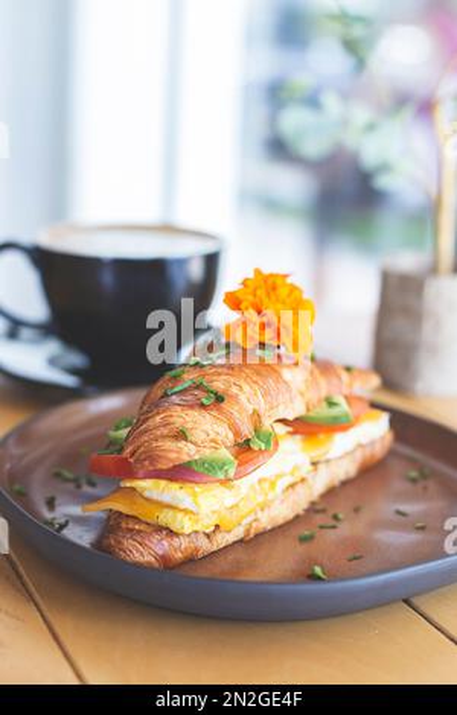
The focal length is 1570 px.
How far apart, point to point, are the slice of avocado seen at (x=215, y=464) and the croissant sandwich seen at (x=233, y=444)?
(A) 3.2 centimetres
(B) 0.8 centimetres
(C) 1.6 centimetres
(A) 3.2 centimetres
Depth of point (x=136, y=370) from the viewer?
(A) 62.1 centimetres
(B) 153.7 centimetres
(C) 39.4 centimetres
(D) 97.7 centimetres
(D) 97.7 centimetres
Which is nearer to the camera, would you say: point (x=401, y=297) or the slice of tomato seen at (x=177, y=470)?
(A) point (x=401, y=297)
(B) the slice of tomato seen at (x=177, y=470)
(B) the slice of tomato seen at (x=177, y=470)
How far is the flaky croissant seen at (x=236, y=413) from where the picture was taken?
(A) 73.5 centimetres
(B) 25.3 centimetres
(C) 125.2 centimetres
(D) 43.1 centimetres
(A) 73.5 centimetres
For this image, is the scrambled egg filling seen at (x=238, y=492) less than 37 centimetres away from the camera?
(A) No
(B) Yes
(A) No
